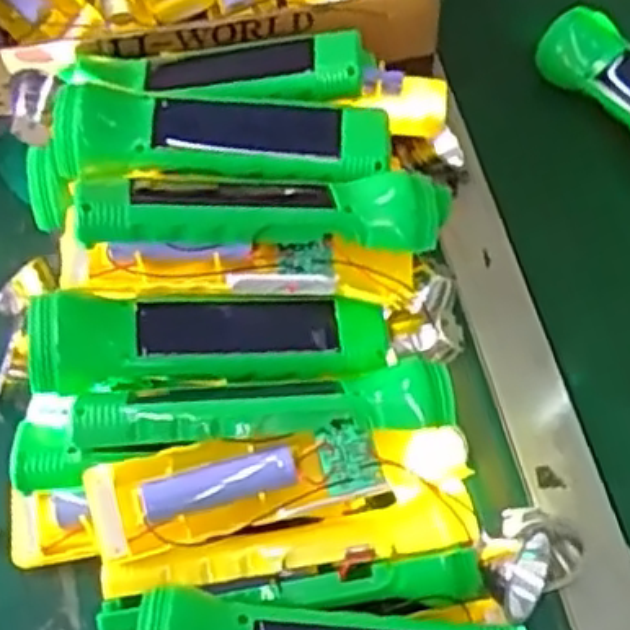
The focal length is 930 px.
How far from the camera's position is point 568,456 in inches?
18.70

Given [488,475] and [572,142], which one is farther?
[572,142]

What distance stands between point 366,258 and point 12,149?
0.267 m

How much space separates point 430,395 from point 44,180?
0.807 ft

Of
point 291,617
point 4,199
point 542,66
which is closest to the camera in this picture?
point 291,617

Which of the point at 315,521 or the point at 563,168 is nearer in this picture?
the point at 315,521

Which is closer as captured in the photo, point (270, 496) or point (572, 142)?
point (270, 496)

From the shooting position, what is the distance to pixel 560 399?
50.6cm

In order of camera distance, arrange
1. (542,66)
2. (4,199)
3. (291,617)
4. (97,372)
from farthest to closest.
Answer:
1. (542,66)
2. (4,199)
3. (97,372)
4. (291,617)

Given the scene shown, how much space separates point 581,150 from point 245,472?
0.389 meters

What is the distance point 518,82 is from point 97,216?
14.66 inches

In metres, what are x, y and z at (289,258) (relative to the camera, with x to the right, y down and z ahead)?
(-0.012, -0.025, 0.436)

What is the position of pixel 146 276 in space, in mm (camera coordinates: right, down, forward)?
(-78, -17, 438)

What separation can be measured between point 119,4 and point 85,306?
23.9 centimetres

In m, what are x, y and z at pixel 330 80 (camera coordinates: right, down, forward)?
(0.008, -0.121, 0.504)

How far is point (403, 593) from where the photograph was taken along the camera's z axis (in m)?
0.394

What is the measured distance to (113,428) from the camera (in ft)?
1.273

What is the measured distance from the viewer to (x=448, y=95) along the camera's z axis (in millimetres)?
547

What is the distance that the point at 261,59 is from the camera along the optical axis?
528 mm

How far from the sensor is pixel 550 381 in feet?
1.702

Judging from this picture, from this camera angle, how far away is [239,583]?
39.3cm

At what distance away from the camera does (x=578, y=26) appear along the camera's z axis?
0.618 m

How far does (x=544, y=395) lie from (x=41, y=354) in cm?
26.6
